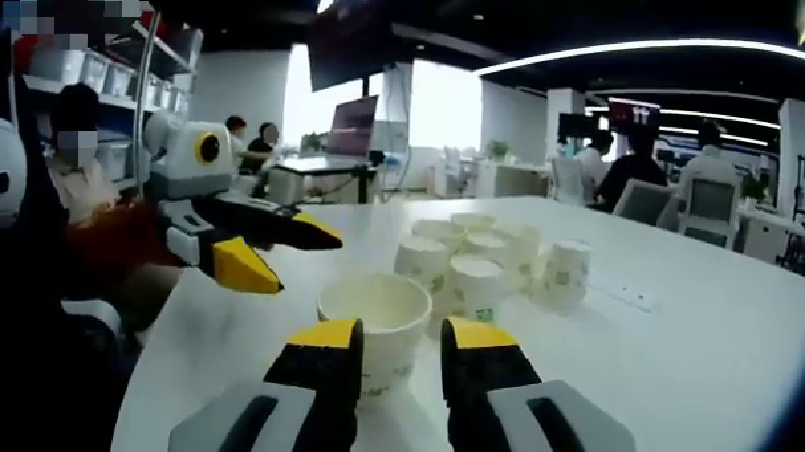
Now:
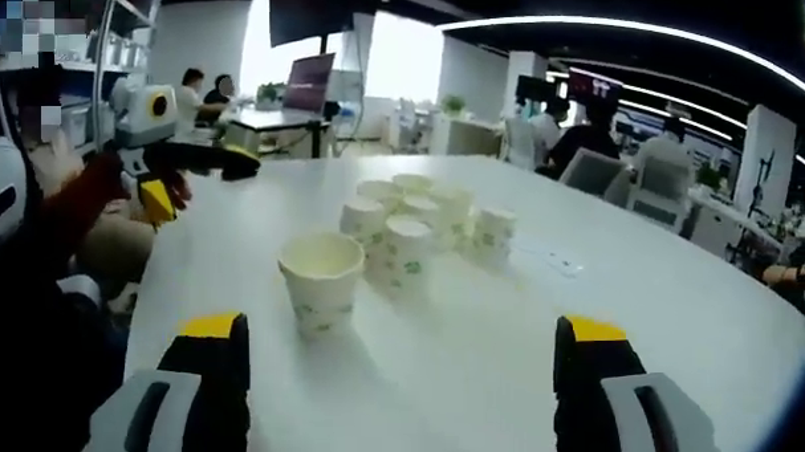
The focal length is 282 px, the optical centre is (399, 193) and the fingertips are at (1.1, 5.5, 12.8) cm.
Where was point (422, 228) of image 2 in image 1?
[492, 268]
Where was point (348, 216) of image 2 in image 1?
[404, 259]
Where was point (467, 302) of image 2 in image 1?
[544, 352]
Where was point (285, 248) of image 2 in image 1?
[326, 292]
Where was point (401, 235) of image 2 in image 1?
[469, 276]
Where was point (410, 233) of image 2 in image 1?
[479, 274]
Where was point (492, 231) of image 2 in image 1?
[567, 267]
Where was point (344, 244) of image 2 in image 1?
[404, 288]
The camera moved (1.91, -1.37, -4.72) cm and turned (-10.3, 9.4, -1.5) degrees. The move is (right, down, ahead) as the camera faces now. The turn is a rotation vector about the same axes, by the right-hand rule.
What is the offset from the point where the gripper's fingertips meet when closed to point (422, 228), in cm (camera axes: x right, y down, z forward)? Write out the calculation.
Same point in image 1: (492, 268)
Lens distortion: too large to triangulate
Estimated depth ≈ 30.9 cm
Right of the camera = (x − centre x) × depth ÷ focal length = (422 − 399) × 30.9 ÷ 282 = 2.5 cm
Down from the camera = (y − centre y) × depth ÷ focal length = (228 − 193) × 30.9 ÷ 282 = 3.8 cm
From the fingertips = (right, down, depth) − fingertips = (2.5, 3.8, 30.9) − (1.1, 5.5, 12.8) = (1.4, -1.7, 18.1) cm
Between the fingers? no
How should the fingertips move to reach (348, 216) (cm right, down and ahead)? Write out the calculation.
Same point in image 1: (404, 259)
Lens distortion: small
Without the rotation = (404, 259) rotated by (10.3, -9.4, 1.5) degrees = (357, 207)
Parallax in x = 357 − 348 = 9 px, too small to triangulate
Estimated depth ≈ 34.2 cm
Right of the camera ≈ -6.3 cm
Down from the camera ≈ 2.9 cm
From the fingertips = (right, down, depth) − fingertips = (-6.3, 2.9, 34.2) − (1.1, 5.5, 12.8) = (-7.4, -2.6, 21.4) cm
Between the fingers? no
